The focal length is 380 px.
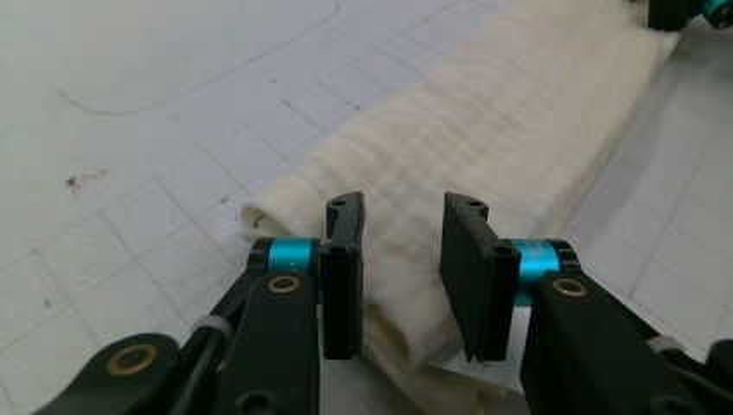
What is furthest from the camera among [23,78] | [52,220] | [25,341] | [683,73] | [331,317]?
[683,73]

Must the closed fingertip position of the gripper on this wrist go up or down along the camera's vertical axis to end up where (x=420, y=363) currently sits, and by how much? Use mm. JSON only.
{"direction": "down", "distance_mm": 29}

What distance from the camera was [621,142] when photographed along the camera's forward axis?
0.533ft

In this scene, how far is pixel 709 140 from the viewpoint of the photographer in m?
0.17

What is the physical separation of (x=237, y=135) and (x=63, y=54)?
98 millimetres

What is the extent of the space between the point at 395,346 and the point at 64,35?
20.7 cm

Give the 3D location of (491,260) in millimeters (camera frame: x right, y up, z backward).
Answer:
(24, -10, -71)

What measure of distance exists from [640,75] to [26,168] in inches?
10.30

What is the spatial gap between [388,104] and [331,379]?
0.353ft

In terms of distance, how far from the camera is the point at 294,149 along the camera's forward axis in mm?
146

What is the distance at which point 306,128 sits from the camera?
153mm

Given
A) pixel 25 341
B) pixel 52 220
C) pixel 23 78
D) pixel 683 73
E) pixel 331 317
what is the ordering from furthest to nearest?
1. pixel 683 73
2. pixel 23 78
3. pixel 52 220
4. pixel 25 341
5. pixel 331 317

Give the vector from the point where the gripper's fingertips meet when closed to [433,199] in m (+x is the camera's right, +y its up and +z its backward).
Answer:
(0.012, 0.010, -0.009)

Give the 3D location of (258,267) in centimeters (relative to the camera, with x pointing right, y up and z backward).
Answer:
(-2.3, -1.3, -8.0)

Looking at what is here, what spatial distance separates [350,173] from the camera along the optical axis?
0.12 m

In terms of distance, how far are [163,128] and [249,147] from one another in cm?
3.6

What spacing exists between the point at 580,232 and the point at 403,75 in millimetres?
103

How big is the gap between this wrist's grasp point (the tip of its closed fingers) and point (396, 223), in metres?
0.003

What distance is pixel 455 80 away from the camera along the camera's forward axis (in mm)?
167

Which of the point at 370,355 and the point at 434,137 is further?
the point at 434,137

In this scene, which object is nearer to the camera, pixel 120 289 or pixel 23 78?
pixel 120 289

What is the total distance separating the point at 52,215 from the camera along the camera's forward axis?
0.403 feet

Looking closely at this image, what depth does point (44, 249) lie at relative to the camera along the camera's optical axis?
4.55 inches

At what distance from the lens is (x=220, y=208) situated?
0.423ft

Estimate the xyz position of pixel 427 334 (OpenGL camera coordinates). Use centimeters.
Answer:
(1.5, -3.0, -9.0)

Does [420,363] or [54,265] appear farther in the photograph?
[54,265]

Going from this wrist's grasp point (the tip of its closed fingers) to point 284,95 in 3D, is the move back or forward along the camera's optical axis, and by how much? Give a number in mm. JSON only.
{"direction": "forward", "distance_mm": 50}
